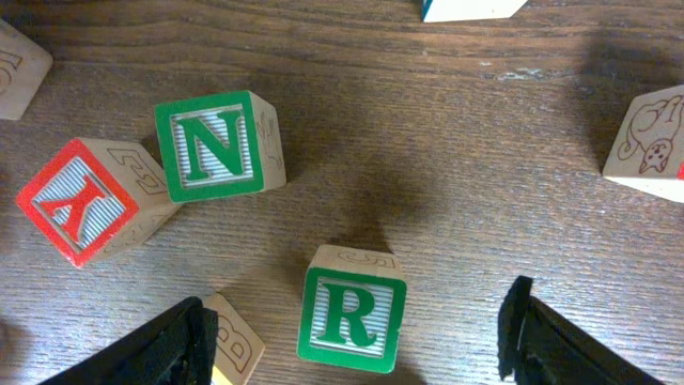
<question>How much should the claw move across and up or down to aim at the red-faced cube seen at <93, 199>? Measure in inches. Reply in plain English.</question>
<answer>Move 3.0 in left and 1.0 in up.</answer>
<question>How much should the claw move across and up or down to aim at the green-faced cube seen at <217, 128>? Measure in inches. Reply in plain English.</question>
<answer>Move 1.4 in left and 1.8 in up.</answer>
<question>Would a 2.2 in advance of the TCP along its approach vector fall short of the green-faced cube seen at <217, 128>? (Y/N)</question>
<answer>N</answer>
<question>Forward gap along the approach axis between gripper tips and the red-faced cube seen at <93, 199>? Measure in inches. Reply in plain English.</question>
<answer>Approx. 0.9 in.</answer>
